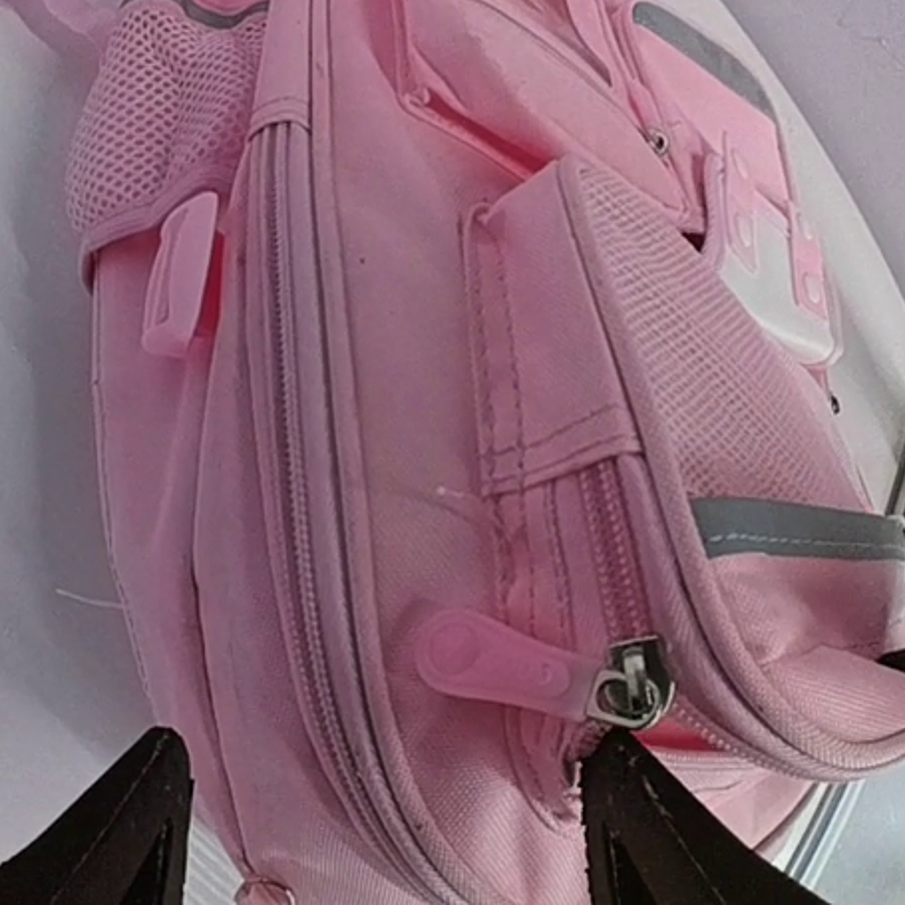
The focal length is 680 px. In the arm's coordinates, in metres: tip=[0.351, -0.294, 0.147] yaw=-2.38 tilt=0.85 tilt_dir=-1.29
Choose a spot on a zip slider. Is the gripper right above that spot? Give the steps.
Zip slider: pixel (472, 657)
Where the gripper would land: (372, 748)
Error right in the image ≈ 0.013 m
Error up in the image ≈ 0.015 m
Image right, in the arm's axes = (cos(yaw), sin(yaw)) = (cos(-2.38), sin(-2.38)) = (-0.724, -0.690)
Image up, in the arm's axes = (-sin(yaw), cos(yaw)) = (0.690, -0.724)
Move = error right * image right + error up * image up = 0.013 * (-0.724, -0.690) + 0.015 * (0.690, -0.724) = (0.001, -0.020) m
Goal = tip + move = (0.351, -0.294) + (0.001, -0.020) = (0.352, -0.314) m
Distance to move = sqrt(0.001^2 + (-0.020)^2) = 0.02002 m
Lined up (within 0.02 m)? 0.02002 >= 0.02, so no
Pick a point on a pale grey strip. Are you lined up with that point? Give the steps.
Pale grey strip: pixel (776, 528)
Where the gripper would land: (372, 748)
Error right in the image ≈ 0.063 m
Error up in the image ≈ 0.034 m
Image right, in the arm's axes = (cos(yaw), sin(yaw)) = (cos(-2.38), sin(-2.38)) = (-0.724, -0.690)
Image up, in the arm's axes = (-sin(yaw), cos(yaw)) = (0.690, -0.724)
Move = error right * image right + error up * image up = 0.063 * (-0.724, -0.690) + 0.034 * (0.690, -0.724) = (-0.022, -0.068) m
Goal = tip + move = (0.351, -0.294) + (-0.022, -0.068) = (0.329, -0.362) m
Distance to move = sqrt((-0.022)^2 + (-0.068)^2) = 0.071 m
Lined up (within 0.02 m)? 0.071 >= 0.02, so no
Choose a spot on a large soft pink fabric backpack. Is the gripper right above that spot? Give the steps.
Large soft pink fabric backpack: pixel (585, 536)
Where the gripper would land: (372, 748)
Error right in the image ≈ 0.027 m
Error up in the image ≈ 0.034 m
Image right, in the arm's axes = (cos(yaw), sin(yaw)) = (cos(-2.38), sin(-2.38)) = (-0.724, -0.690)
Image up, in the arm's axes = (-sin(yaw), cos(yaw)) = (0.690, -0.724)
Move = error right * image right + error up * image up = 0.027 * (-0.724, -0.690) + 0.034 * (0.690, -0.724) = (0.004, -0.043) m
Goal = tip + move = (0.351, -0.294) + (0.004, -0.043) = (0.355, -0.337) m
Distance to move = sqrt(0.004^2 + (-0.043)^2) = 0.043 m
Lined up (within 0.02 m)? 0.043 >= 0.02, so no
